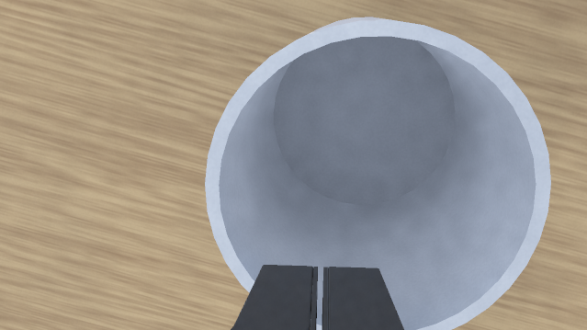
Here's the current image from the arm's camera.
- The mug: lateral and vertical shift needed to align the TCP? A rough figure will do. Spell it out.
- right: two centimetres; up: zero centimetres
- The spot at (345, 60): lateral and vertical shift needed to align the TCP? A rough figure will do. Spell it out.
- right: one centimetre; up: four centimetres
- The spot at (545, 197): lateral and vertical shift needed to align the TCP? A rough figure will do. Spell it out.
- right: five centimetres; up: two centimetres
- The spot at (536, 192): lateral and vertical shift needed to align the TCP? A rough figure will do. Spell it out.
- right: four centimetres; up: two centimetres
